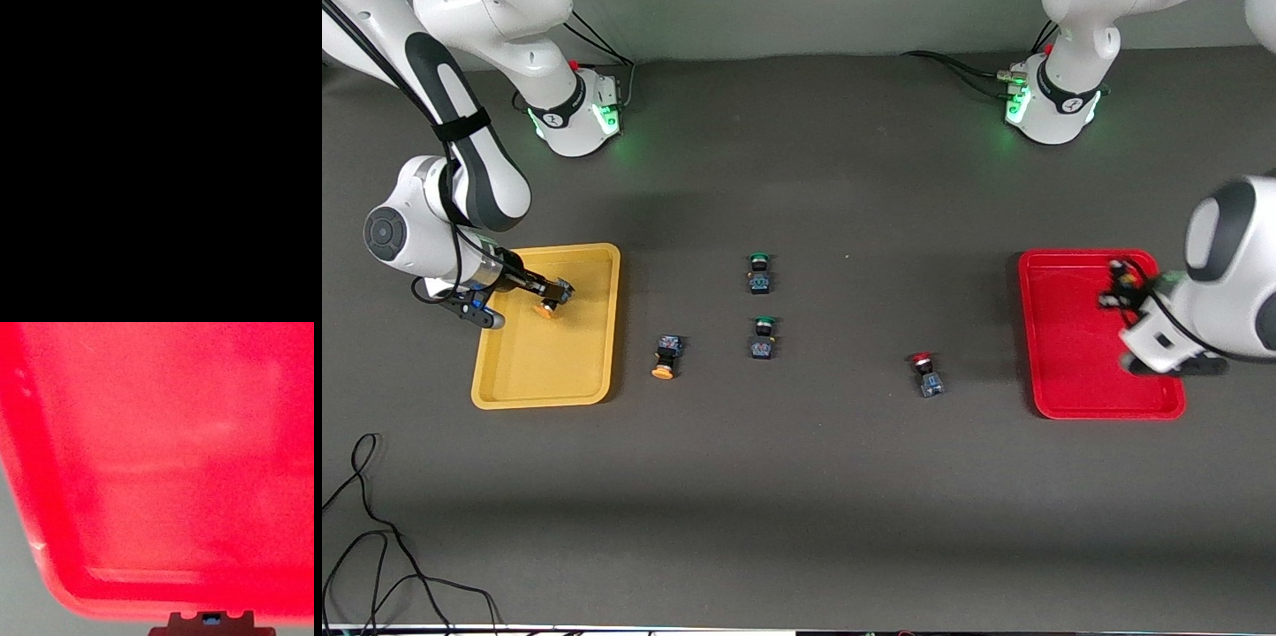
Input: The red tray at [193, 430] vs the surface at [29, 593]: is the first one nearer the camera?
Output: yes
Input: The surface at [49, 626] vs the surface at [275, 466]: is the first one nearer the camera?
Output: no
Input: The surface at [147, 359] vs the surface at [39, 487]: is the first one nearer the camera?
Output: yes
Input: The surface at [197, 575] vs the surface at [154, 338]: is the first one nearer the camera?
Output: no
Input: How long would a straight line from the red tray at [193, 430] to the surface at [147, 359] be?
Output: 5.8 cm
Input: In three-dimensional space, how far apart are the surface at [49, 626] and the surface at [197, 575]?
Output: 17.3 cm
